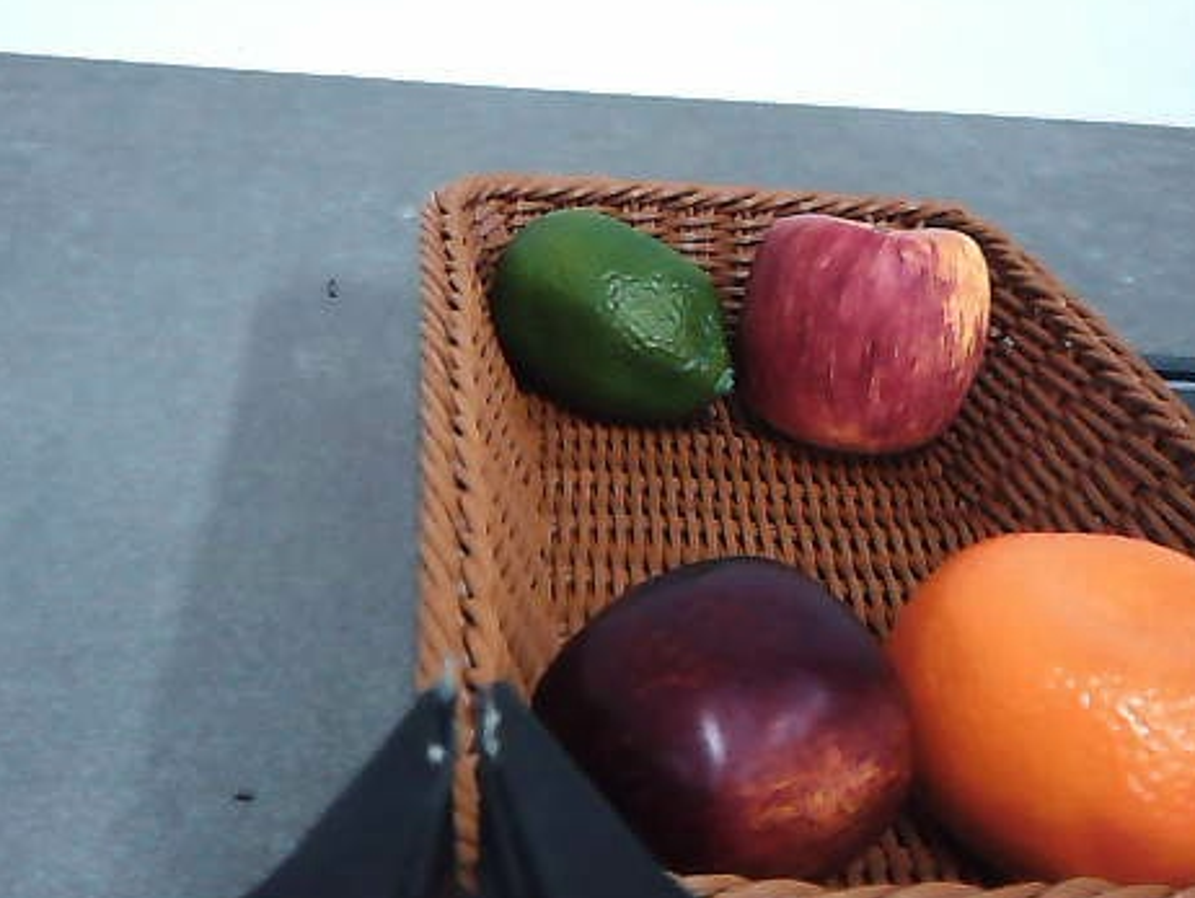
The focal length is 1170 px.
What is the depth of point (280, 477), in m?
0.357
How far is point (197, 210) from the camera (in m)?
0.518
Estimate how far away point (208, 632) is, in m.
0.298
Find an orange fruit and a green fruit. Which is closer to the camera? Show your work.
Orange fruit: pixel (1085, 674), depth ≈ 21.0 cm
Green fruit: pixel (603, 311), depth ≈ 34.8 cm
Compare the depths: 21.0 < 34.8
Answer: orange fruit
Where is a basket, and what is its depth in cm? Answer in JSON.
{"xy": [552, 505], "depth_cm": 33.6}
